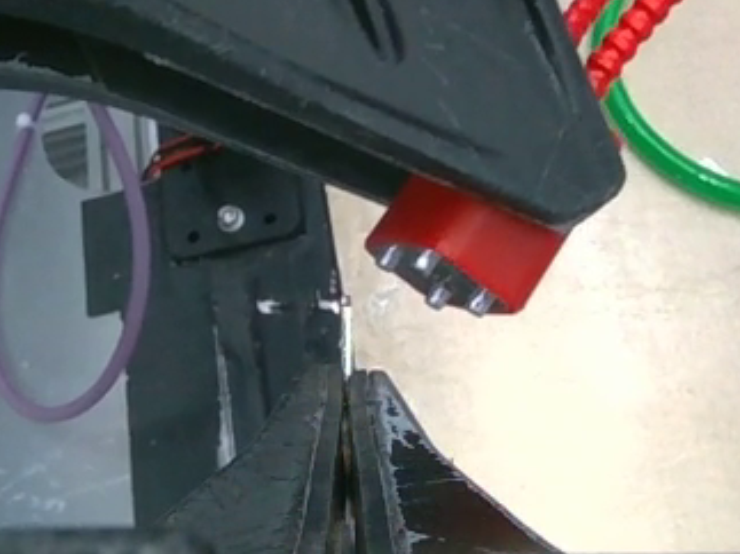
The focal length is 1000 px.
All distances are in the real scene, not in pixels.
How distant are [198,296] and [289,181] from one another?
7.2 cm

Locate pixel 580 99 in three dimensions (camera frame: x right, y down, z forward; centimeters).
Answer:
(2.8, -2.4, 13.2)

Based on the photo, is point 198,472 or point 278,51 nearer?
point 278,51

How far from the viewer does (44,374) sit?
19.36 inches

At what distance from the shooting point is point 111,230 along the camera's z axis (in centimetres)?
51.2

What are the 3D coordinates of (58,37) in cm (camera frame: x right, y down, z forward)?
(-4.8, -3.7, 15.2)

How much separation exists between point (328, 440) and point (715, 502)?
1.134 ft

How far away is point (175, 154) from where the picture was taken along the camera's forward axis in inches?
20.10

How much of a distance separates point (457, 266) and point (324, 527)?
0.180ft

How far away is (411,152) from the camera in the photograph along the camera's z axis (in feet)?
0.41

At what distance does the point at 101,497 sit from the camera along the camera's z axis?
0.46m

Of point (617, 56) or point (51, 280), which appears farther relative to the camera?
point (51, 280)

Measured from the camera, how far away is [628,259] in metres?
0.46

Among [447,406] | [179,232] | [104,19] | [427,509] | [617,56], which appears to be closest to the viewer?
[427,509]

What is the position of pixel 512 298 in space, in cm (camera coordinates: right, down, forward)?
(1.9, 0.3, 13.7)

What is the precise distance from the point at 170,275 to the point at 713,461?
0.871 feet

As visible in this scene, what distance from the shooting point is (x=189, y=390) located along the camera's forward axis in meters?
0.47

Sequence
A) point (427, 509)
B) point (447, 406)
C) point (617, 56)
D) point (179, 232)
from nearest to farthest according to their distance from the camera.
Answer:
point (427, 509), point (617, 56), point (447, 406), point (179, 232)

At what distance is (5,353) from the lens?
501mm

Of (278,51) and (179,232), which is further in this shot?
(179,232)

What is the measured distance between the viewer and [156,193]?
20.18 inches

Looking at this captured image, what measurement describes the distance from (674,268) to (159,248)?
24.9 cm

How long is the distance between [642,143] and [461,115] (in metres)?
0.36
